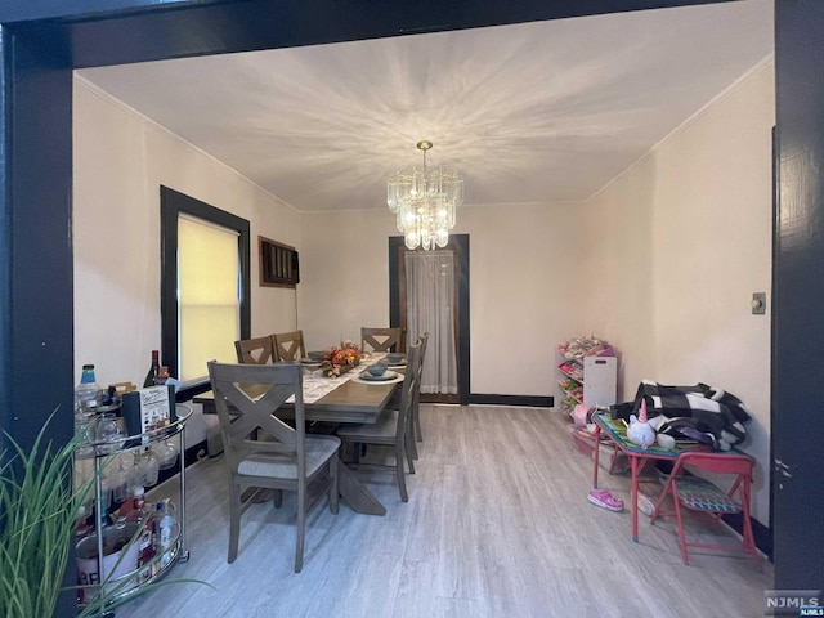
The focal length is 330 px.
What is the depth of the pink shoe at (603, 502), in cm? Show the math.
Edges: (587, 493), (624, 506)
Real span parallel to the image plane ≈ 24.1 cm
Span in pixels = √((624 - 587)² + (506 - 493)²) = 39 px
Distance = focal length · real span / span in pixels = 330 · 24.1 / 39 = 203.9 cm
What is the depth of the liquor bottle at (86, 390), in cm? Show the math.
Edges: (87, 364), (87, 415)
Real span parallel to the image plane ≈ 21.3 cm
Span in pixels = 415 - 364 = 51 px
Distance = focal length · real span / span in pixels = 330 · 21.3 / 51 = 137.8 cm
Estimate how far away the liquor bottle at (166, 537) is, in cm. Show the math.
Edges: (166, 498), (166, 567)
Real span parallel to the image plane ≈ 32.7 cm
Span in pixels = 567 - 498 = 69 px
Distance = focal length · real span / span in pixels = 330 · 32.7 / 69 = 156.4 cm
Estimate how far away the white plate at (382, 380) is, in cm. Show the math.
Edges: (352, 379), (404, 377)
Real span parallel to the image plane ≈ 33.4 cm
Span in pixels = √((404 - 352)² + (379 - 377)²) = 52 px
Distance = focal length · real span / span in pixels = 330 · 33.4 / 52 = 212.0 cm
